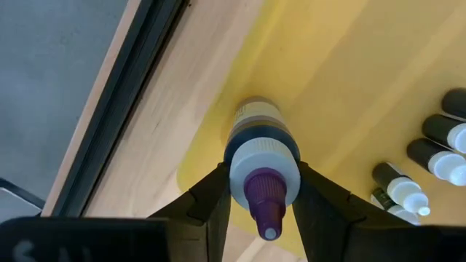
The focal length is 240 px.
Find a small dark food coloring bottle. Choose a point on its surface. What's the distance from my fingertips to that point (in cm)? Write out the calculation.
Where the fingertips would meet: pixel (257, 174), depth ≈ 11.0 cm
Small dark food coloring bottle: pixel (444, 163), depth ≈ 14.1 cm
Ahead = object depth − fingertip depth = 14.1 − 11.0 = 3.1 cm
Right of the fingertips ≈ 11.7 cm
Down from the fingertips ≈ -0.1 cm
Total distance = √(ahead² + right² + down²) = √(3.1² + 11.7² + (-0.1)²) = 12.1 cm
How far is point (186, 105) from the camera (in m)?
0.18
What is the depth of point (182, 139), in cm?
19.2
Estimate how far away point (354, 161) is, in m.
0.19
